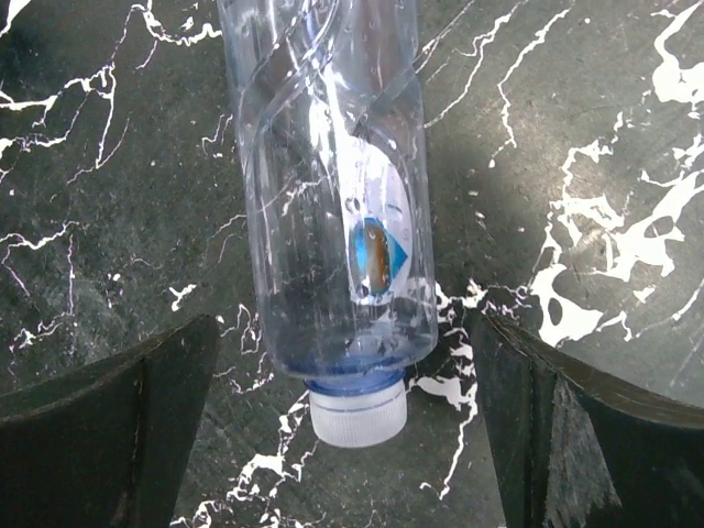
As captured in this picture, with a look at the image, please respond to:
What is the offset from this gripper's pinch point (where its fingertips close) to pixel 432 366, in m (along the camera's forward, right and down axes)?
(0.030, 0.033, 0.020)

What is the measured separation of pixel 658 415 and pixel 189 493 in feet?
0.692

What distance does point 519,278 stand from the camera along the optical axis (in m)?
0.166

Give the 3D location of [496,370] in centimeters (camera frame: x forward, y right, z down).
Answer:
(12.2, 3.7, 2.7)

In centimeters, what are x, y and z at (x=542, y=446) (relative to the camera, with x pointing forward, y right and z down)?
(9.1, 3.7, 3.6)

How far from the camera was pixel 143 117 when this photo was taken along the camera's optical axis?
19.0 cm

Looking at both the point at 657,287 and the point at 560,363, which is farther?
the point at 657,287

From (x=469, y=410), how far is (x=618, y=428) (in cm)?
12.0

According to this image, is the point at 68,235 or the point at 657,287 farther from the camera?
the point at 68,235

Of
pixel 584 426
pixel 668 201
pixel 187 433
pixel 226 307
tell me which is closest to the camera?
pixel 584 426

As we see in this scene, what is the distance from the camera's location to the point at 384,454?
19.2 cm

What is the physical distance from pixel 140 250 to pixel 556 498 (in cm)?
17.9

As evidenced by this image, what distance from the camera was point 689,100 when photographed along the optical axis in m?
0.143

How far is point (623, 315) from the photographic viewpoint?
0.159 m

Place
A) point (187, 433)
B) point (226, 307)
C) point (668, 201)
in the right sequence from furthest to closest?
point (226, 307)
point (668, 201)
point (187, 433)

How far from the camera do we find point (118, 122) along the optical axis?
194 millimetres

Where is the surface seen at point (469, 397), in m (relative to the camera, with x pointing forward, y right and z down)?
(0.178, 0.044, 0.051)

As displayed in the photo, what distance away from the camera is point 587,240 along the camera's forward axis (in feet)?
0.517

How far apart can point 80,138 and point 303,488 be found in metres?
0.174

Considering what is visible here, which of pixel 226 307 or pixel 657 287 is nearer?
pixel 657 287

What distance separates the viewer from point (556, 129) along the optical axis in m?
0.154

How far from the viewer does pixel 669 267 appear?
6.01 inches

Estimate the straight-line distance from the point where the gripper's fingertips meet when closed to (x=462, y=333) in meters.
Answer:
0.051

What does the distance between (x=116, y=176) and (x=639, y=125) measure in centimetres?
19.5

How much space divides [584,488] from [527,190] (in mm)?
107

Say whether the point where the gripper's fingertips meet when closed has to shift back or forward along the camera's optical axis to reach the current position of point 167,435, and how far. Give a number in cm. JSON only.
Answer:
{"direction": "back", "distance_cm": 3.8}

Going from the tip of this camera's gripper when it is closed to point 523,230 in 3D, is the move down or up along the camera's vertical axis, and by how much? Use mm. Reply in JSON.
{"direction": "up", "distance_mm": 30}
